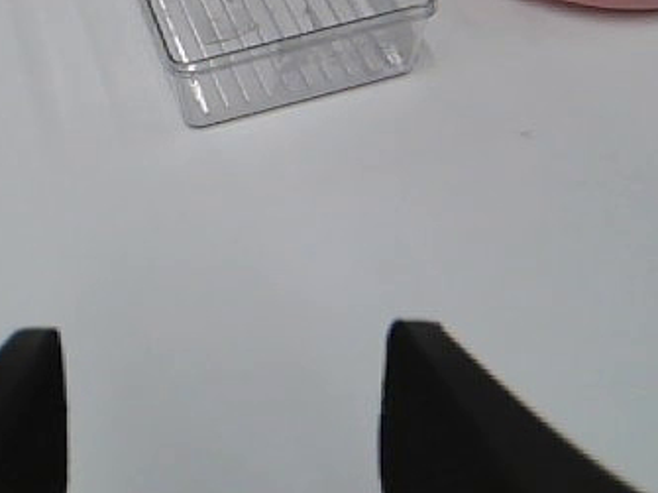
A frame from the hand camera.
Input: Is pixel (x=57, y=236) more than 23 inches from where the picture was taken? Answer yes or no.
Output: No.
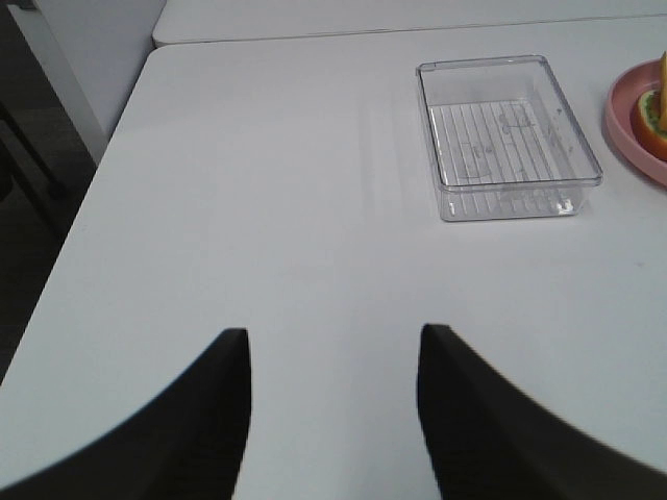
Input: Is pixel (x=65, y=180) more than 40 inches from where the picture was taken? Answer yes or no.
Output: Yes.
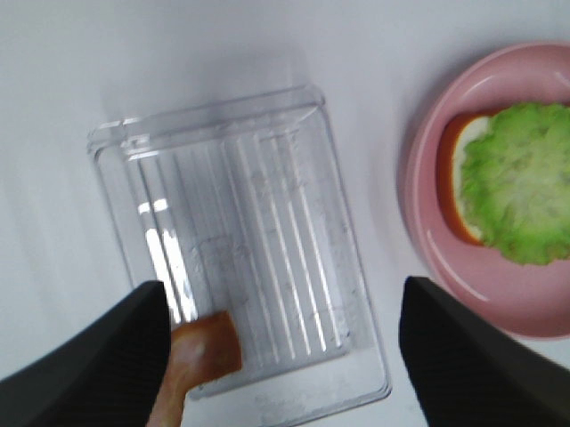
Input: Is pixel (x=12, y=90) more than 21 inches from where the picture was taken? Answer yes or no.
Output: No.
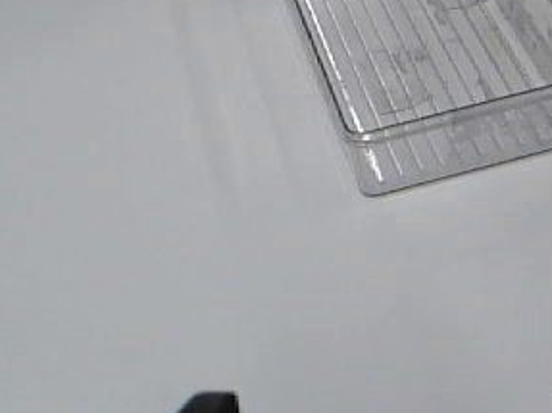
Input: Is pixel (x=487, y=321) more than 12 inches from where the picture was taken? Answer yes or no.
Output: Yes.
